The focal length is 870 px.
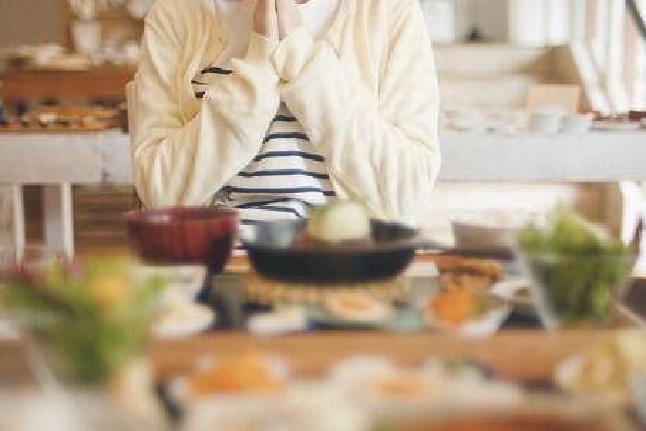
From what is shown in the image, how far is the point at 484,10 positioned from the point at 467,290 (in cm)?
666

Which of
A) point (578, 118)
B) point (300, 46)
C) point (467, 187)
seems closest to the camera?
point (300, 46)

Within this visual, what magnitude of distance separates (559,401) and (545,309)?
0.29 metres

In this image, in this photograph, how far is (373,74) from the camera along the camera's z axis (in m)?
1.56

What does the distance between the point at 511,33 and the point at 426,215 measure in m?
2.87

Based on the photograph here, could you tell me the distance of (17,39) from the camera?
25.1 feet

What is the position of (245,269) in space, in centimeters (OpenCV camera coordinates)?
(-10, 7, 114)

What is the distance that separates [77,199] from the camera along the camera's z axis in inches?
199

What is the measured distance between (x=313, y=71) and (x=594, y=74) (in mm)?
4376

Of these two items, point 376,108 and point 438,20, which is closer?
point 376,108

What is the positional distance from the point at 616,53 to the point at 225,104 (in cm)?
482

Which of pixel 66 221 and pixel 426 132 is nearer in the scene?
pixel 426 132

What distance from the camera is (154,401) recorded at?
0.65 meters

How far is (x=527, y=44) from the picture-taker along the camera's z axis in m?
6.31

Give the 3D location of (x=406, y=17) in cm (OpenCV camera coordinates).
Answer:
(15, -36, 159)

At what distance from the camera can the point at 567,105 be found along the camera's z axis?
120 inches

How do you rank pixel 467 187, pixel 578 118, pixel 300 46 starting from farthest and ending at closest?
pixel 467 187, pixel 578 118, pixel 300 46

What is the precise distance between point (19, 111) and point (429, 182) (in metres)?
4.43

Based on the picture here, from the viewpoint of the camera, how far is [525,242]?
32.2 inches

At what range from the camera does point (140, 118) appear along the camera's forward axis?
1.54 m

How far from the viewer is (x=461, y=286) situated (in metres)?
1.01

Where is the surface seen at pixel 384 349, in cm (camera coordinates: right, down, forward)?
(5, 12, 77)

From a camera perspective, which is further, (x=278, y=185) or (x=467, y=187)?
(x=467, y=187)
